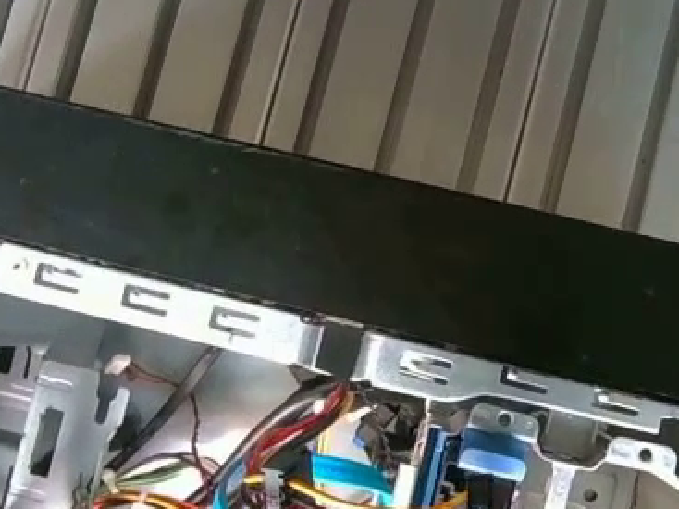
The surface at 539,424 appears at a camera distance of 176mm.
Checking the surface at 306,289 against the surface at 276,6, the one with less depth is the surface at 306,289.
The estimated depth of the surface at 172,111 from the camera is 370mm.
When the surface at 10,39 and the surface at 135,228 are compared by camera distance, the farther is the surface at 10,39.
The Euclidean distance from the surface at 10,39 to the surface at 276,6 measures 131mm.
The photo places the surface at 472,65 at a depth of 353mm.
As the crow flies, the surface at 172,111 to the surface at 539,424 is 257mm.
